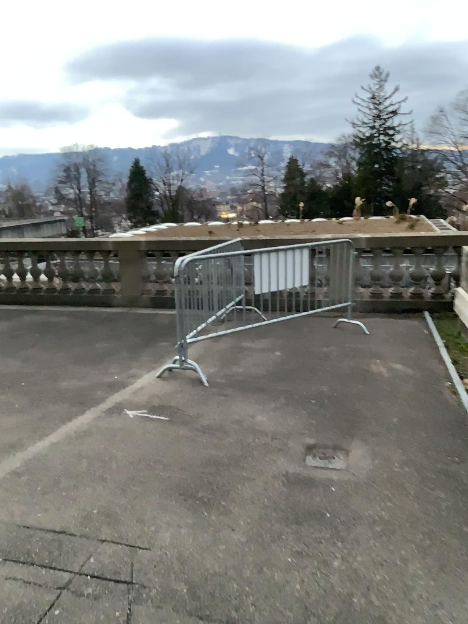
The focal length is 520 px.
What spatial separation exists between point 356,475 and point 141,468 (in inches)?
51.6

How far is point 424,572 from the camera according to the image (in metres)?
2.29

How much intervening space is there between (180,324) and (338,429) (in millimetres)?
1893

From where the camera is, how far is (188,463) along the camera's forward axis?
10.8 feet

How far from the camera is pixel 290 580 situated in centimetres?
227

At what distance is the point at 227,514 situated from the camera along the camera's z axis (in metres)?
2.74

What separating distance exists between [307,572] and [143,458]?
1.39 meters

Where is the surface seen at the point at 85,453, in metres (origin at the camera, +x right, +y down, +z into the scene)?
(-0.97, 0.98, 3.41)

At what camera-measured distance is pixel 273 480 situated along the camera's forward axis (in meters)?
3.08

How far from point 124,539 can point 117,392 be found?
80.7 inches

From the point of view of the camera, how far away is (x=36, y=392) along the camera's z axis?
457 cm

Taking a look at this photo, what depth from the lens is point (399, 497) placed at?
2881 mm

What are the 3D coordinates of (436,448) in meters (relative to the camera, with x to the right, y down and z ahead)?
(1.33, 0.94, 3.39)

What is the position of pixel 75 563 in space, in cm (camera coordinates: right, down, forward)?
(-72, 119, 238)

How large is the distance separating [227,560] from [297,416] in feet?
5.49

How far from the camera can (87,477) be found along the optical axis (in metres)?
3.11

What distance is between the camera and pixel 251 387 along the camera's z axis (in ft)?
14.9
